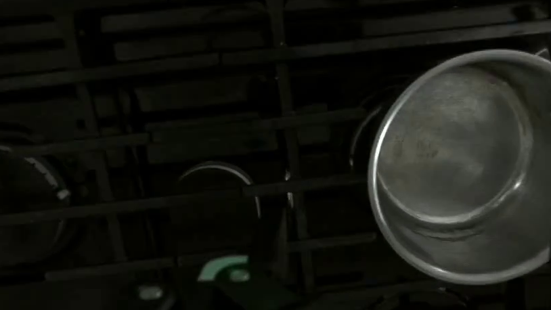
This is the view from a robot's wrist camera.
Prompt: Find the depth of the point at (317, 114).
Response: Roughly 379 mm.

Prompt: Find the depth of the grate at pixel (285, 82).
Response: Roughly 378 mm.

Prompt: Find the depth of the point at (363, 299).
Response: Roughly 444 mm.

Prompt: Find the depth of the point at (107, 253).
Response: Roughly 427 mm.

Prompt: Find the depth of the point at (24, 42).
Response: Roughly 392 mm.

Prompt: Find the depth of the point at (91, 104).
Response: Roughly 390 mm.

